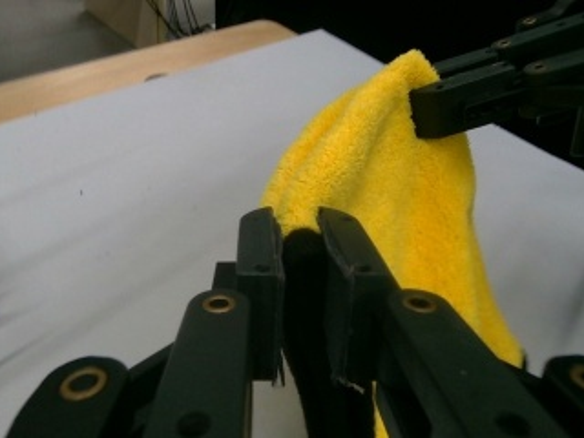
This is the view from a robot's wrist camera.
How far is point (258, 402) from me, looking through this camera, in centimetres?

Roughly 21.4 cm.

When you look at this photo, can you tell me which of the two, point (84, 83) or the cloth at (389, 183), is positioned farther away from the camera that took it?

Point (84, 83).

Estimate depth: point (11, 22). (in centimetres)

Roughly 161.3 cm.

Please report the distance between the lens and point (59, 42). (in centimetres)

Roughly 158.1 cm.

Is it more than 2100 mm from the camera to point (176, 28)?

No.

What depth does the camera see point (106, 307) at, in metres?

Roughly 0.231 m.

